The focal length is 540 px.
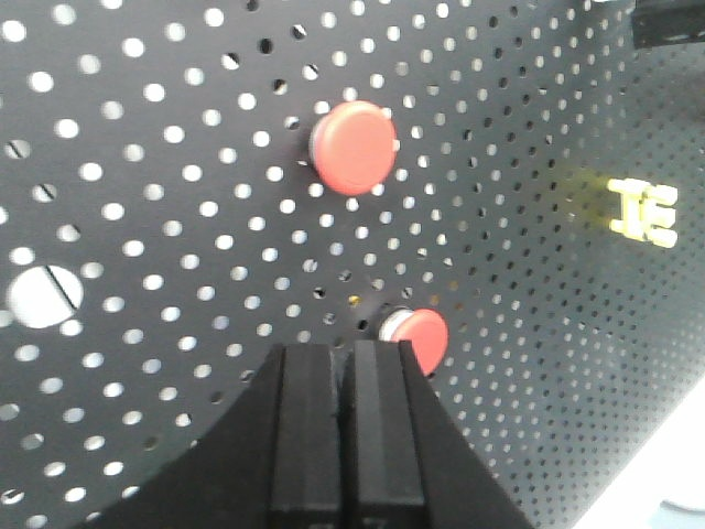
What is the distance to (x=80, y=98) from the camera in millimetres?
184

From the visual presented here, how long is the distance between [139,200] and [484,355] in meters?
0.239

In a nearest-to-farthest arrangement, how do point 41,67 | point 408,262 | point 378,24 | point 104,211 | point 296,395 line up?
1. point 296,395
2. point 41,67
3. point 104,211
4. point 378,24
5. point 408,262

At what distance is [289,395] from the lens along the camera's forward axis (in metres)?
0.091

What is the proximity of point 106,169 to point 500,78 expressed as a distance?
0.207 m

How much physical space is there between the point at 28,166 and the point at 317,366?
135 mm

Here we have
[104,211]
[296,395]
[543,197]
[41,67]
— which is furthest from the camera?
[543,197]

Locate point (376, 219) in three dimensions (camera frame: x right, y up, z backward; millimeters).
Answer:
(18, 11, -269)

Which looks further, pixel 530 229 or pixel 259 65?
pixel 530 229

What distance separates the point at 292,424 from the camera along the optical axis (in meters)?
0.084

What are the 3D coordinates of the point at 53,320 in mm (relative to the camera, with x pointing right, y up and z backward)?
(-103, -29, -198)

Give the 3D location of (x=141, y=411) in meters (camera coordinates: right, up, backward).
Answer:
(-0.081, -0.070, -0.225)

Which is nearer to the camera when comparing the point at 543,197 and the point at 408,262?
the point at 408,262

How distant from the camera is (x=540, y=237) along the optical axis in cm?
35.4

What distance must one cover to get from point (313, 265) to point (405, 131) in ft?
0.260

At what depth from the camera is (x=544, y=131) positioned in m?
0.326

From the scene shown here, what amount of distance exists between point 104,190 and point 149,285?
0.041 metres

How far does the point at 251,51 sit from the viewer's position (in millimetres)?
212

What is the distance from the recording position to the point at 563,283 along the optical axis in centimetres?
38.1

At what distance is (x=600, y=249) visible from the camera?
395 millimetres

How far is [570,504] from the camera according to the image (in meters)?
0.478

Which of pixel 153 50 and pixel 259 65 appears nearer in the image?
pixel 153 50
